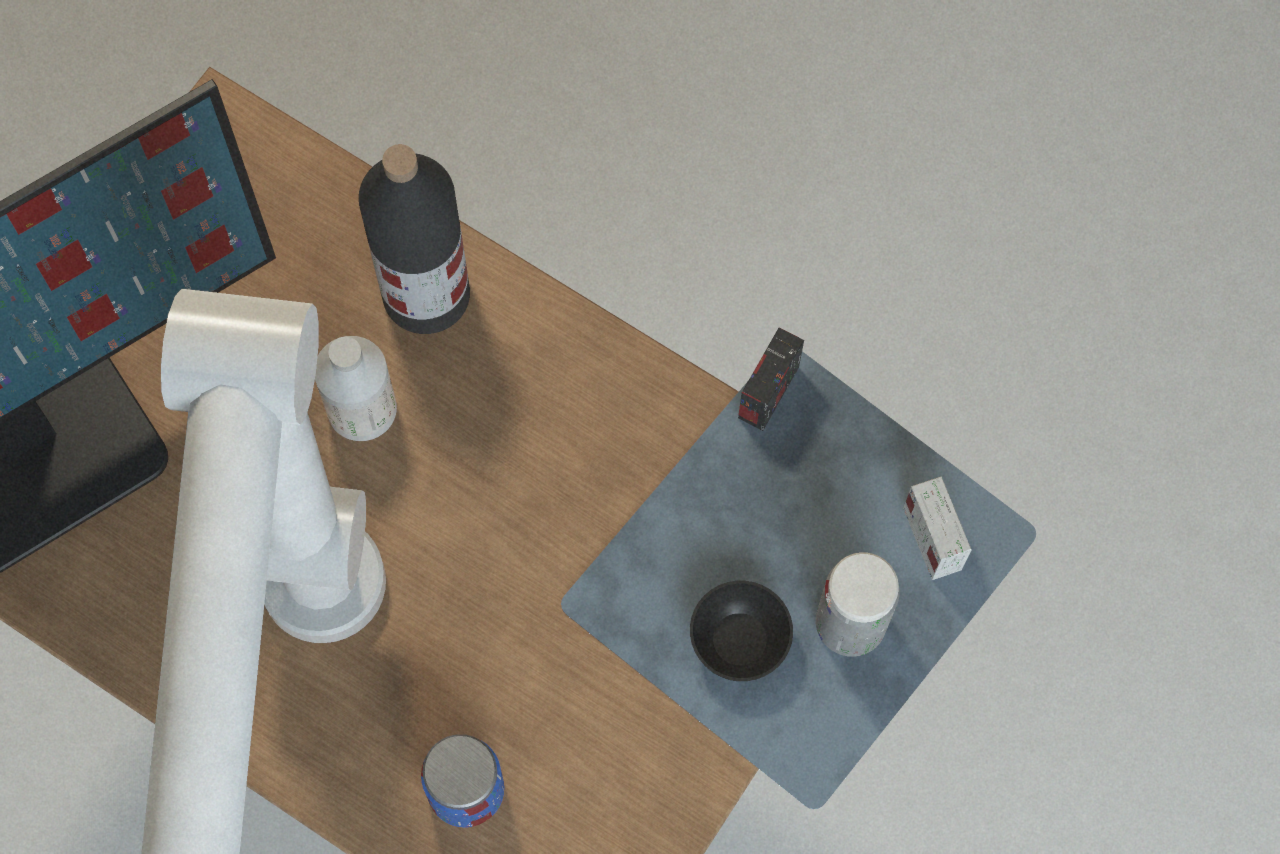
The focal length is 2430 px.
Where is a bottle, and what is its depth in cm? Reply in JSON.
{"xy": [415, 240], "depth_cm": 220.0}
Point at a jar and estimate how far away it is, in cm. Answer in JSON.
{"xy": [462, 780], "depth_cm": 217.8}
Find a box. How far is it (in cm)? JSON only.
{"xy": [770, 379], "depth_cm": 232.2}
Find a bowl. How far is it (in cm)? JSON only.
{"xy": [741, 631], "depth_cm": 231.6}
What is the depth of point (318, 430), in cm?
238.5
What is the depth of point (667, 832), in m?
2.259
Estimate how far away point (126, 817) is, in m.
3.093
